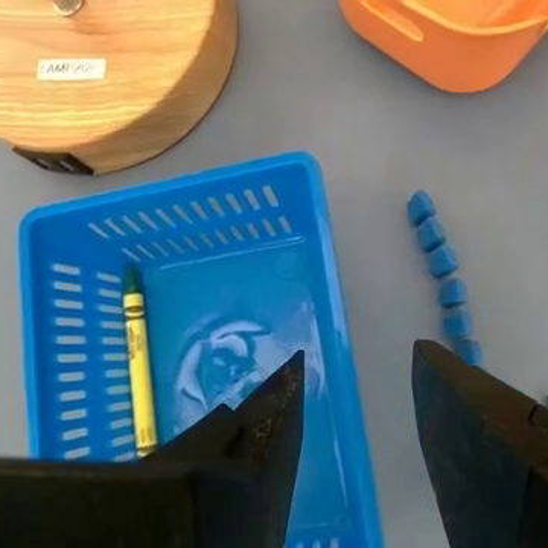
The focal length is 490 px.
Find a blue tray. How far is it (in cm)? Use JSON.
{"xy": [191, 289], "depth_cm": 22.4}
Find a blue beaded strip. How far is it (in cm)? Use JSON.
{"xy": [437, 274], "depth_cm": 20.1}
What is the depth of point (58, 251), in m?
0.19
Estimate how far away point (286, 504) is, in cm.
7.8
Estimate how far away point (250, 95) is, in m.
0.24
